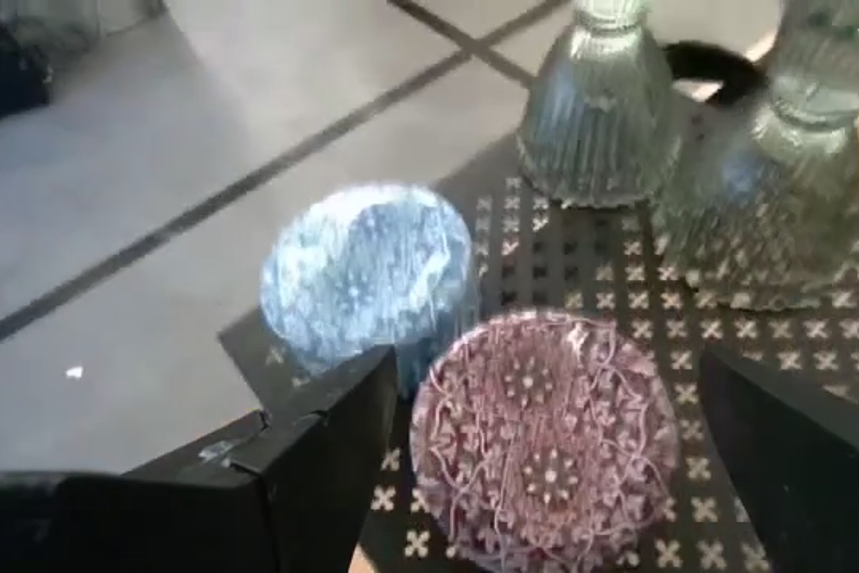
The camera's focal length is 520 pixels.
horizontal and vertical fingertip correction for the pink patterned holder seen at 546,441 (millimeters; positive means right and down): [-1, +12]
horizontal and vertical fingertip correction for the pale blue holder seen at 369,282 (millimeters; count right and down as positive): [-45, -12]
